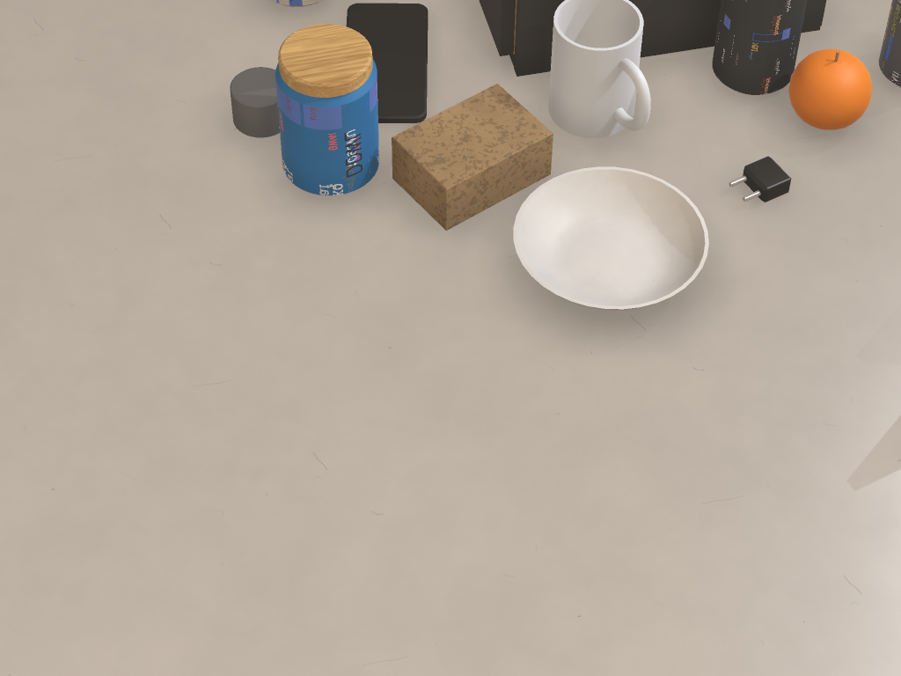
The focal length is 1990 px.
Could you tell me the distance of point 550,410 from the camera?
4.794ft

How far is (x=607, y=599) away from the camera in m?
1.355

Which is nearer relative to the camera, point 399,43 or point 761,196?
point 761,196

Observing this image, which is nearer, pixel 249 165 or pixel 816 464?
pixel 816 464

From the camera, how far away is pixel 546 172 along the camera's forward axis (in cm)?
161.3

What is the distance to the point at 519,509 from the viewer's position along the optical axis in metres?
1.404

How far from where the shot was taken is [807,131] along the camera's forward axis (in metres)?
1.654

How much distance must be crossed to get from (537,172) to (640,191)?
0.282 feet

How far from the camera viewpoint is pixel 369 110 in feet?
5.080

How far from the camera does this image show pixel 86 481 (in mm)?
1417

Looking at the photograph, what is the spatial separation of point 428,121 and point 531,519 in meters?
0.365

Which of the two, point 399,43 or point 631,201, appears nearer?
point 631,201

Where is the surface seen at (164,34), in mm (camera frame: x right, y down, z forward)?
(-248, -263, 1727)

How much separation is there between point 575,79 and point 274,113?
9.71 inches

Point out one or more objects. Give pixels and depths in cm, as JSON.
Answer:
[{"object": "cylinder", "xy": [255, 102], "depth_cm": 161.9}, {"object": "bowl", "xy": [611, 238], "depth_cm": 156.9}]

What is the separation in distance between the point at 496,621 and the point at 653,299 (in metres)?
0.302

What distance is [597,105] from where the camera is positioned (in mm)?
1619

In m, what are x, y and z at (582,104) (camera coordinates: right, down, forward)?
(0.108, -0.190, 1.620)
